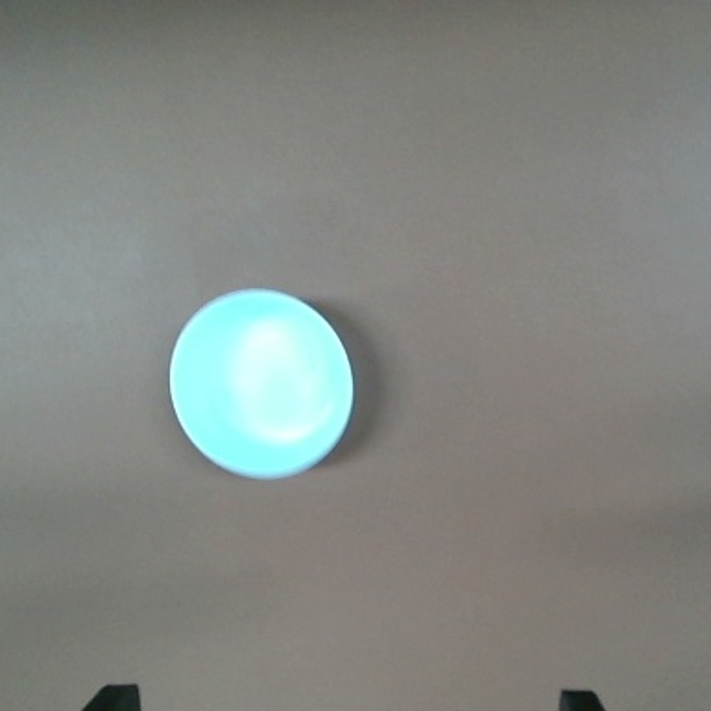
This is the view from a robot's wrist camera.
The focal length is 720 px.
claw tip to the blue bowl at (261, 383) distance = 36.2cm
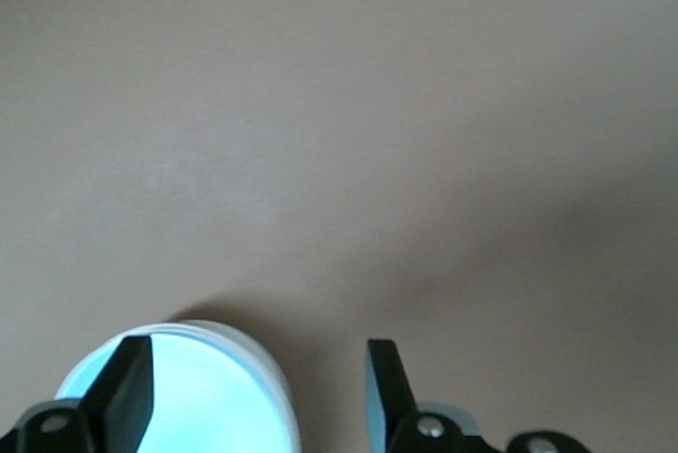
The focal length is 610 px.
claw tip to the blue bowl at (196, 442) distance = 19.2cm
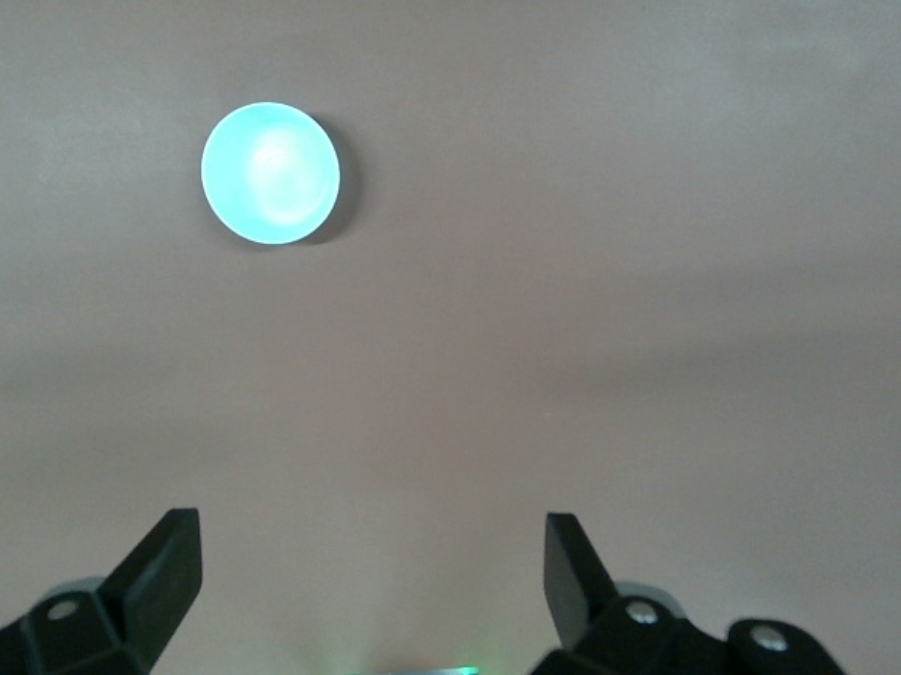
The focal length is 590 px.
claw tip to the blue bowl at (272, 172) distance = 44.1cm
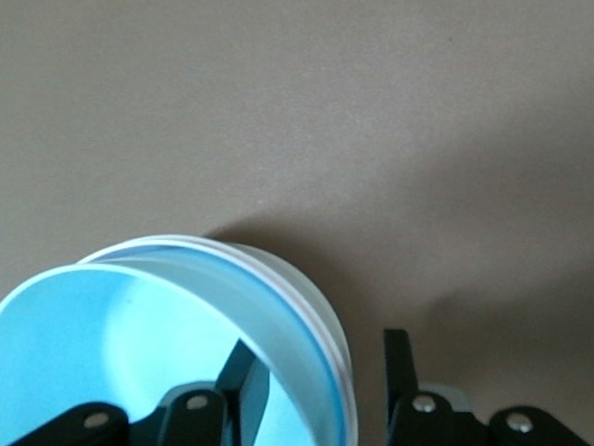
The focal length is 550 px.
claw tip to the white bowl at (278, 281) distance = 3.0cm
